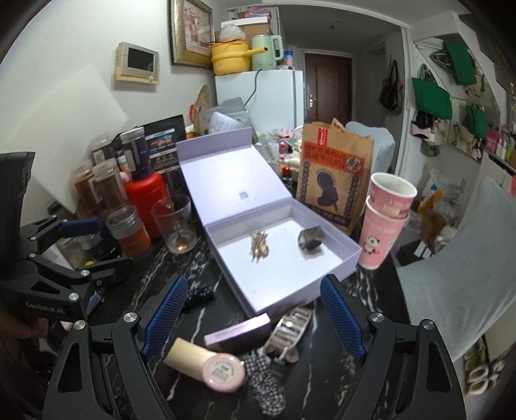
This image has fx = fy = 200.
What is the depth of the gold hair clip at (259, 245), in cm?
40.7
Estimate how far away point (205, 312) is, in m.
0.31
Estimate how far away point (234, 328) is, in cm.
23.3
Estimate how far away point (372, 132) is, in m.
0.71
